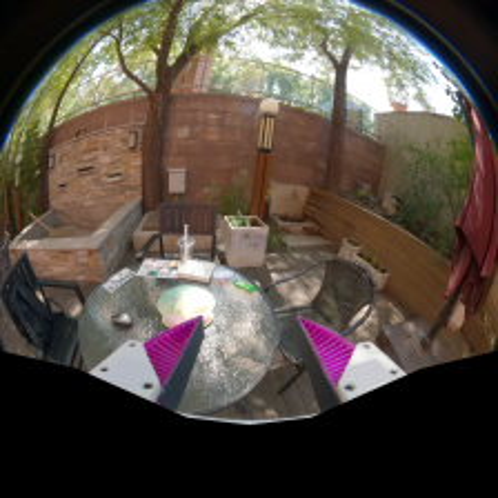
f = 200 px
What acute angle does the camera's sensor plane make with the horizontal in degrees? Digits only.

62

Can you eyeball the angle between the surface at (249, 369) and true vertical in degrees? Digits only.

90

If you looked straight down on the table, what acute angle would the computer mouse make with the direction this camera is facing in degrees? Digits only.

82

